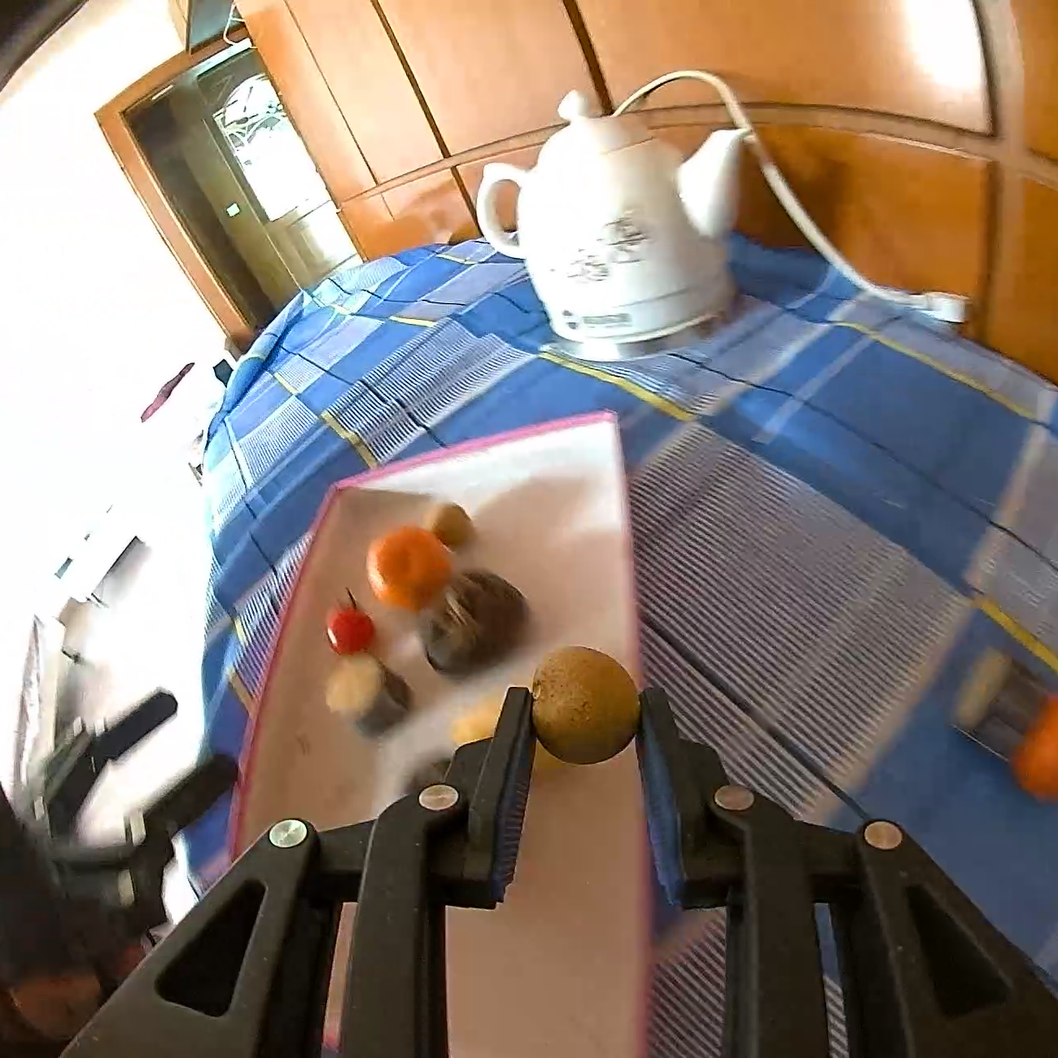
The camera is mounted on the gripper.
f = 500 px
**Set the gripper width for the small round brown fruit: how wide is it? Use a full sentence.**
The width of the small round brown fruit is 0.9 in.

